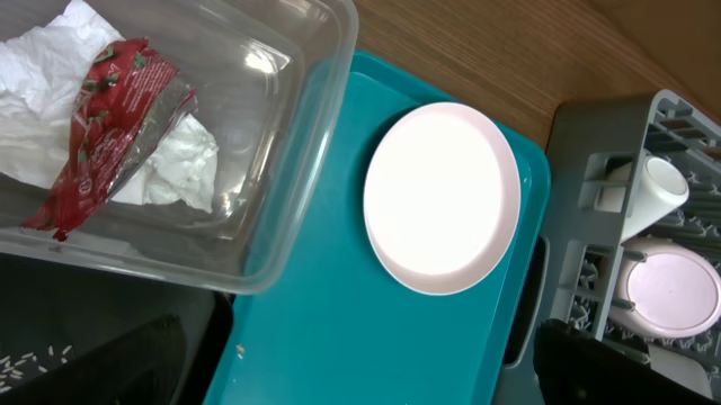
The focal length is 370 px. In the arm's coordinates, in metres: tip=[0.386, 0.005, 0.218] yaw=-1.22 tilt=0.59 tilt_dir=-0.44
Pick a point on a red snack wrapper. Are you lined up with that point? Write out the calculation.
Red snack wrapper: at (133, 100)
Spot straight below the gripper: (266, 250)
Gap right in the image ≈ -0.069 m
Gap up in the image ≈ 0.087 m
Image right, in the arm's axes = (cos(yaw), sin(yaw)) = (cos(-1.22), sin(-1.22)) = (0.344, -0.939)
Image up, in the arm's axes = (-sin(yaw), cos(yaw)) = (0.939, 0.344)
Move = gap right * image right + gap up * image up = -0.069 * (0.344, -0.939) + 0.087 * (0.939, 0.344) = (0.058, 0.095) m
Target = tip + move = (0.386, 0.005) + (0.058, 0.095) = (0.444, 0.100) m
Distance to move = sqrt(0.058^2 + 0.095^2) = 0.111 m
Lined up (within 0.02 m)? 0.111 >= 0.02, so no
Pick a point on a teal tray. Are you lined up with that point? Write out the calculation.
Teal tray: at (352, 341)
Spot straight below the gripper: (266, 250)
Gap right in the image ≈ 0.098 m
Gap up in the image ≈ -0.111 m
Image right, in the arm's axes = (cos(yaw), sin(yaw)) = (cos(-1.22), sin(-1.22)) = (0.344, -0.939)
Image up, in the arm's axes = (-sin(yaw), cos(yaw)) = (0.939, 0.344)
Move = gap right * image right + gap up * image up = 0.098 * (0.344, -0.939) + (-0.111) * (0.939, 0.344) = (-0.071, -0.130) m
Target = tip + move = (0.386, 0.005) + (-0.071, -0.130) = (0.315, -0.125) m
Distance to move = sqrt((-0.071)^2 + (-0.130)^2) = 0.148 m
Lined up (within 0.02 m)? 0.148 >= 0.02, so no
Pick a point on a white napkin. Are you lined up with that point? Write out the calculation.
White napkin: at (49, 56)
Spot straight below the gripper: (266, 250)
Gap right in the image ≈ -0.116 m
Gap up in the image ≈ 0.114 m
Image right, in the arm's axes = (cos(yaw), sin(yaw)) = (cos(-1.22), sin(-1.22)) = (0.344, -0.939)
Image up, in the arm's axes = (-sin(yaw), cos(yaw)) = (0.939, 0.344)
Move = gap right * image right + gap up * image up = -0.116 * (0.344, -0.939) + 0.114 * (0.939, 0.344) = (0.067, 0.148) m
Target = tip + move = (0.386, 0.005) + (0.067, 0.148) = (0.453, 0.153) m
Distance to move = sqrt(0.067^2 + 0.148^2) = 0.162 m
Lined up (within 0.02 m)? 0.162 >= 0.02, so no
